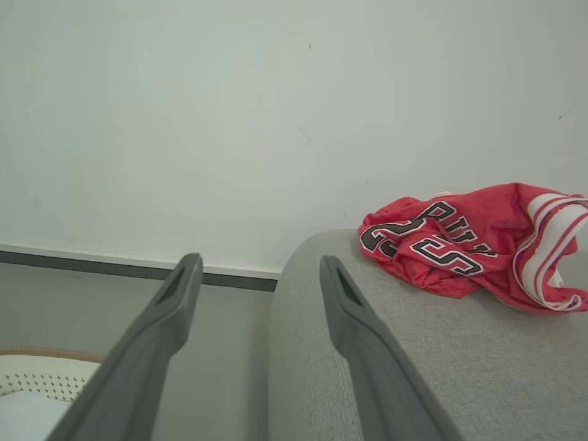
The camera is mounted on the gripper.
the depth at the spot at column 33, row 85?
56.3 cm
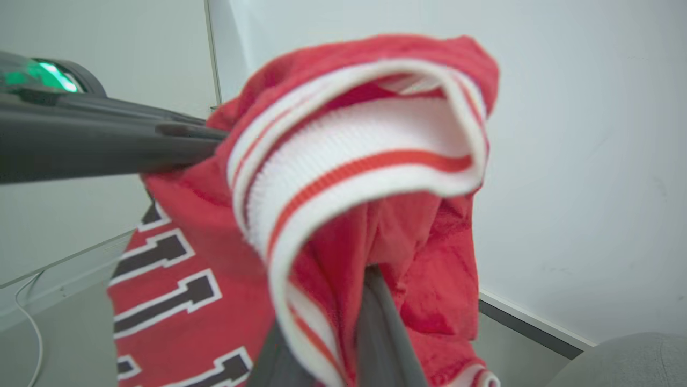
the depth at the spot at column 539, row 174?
49.8 cm
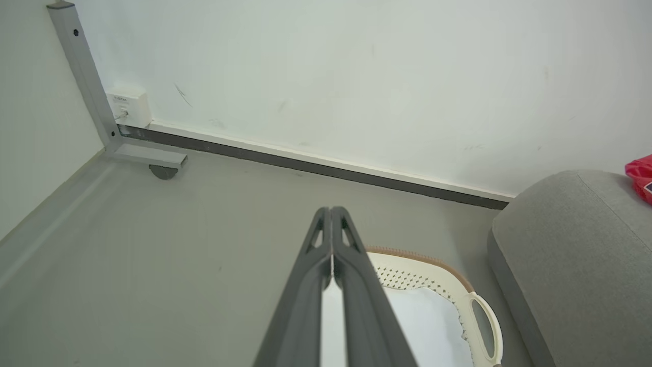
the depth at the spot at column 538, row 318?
46.4 cm
